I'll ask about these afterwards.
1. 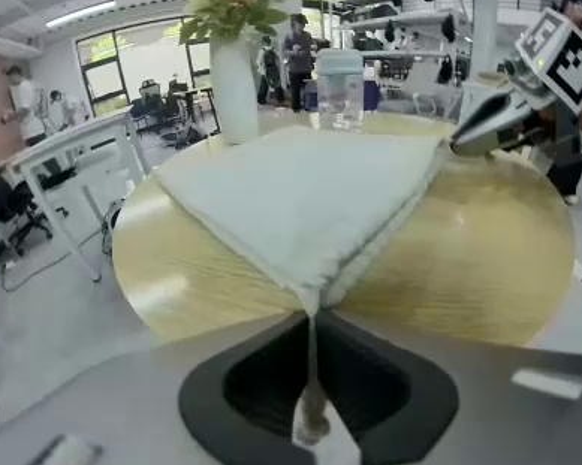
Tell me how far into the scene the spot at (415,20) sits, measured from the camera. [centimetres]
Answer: Looks like 171.4 cm.
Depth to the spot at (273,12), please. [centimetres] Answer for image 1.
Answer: It's about 26.1 cm away.
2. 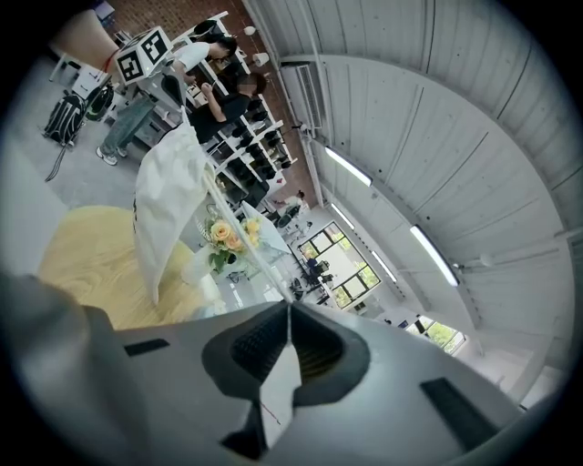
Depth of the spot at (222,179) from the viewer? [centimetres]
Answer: That's 260.2 cm.
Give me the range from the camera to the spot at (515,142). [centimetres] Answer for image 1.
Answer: I'd say 15.4 cm.
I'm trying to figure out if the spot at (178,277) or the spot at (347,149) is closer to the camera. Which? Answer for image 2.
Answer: It's the spot at (178,277).
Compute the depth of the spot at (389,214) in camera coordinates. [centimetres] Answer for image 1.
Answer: 16.6 cm, roughly.
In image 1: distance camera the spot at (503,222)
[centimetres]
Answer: It's 14.0 cm away.
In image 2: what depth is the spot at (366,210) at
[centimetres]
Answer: Roughly 363.5 cm from the viewpoint.
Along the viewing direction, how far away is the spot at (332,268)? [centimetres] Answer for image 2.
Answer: The spot at (332,268) sits about 524.3 cm away.
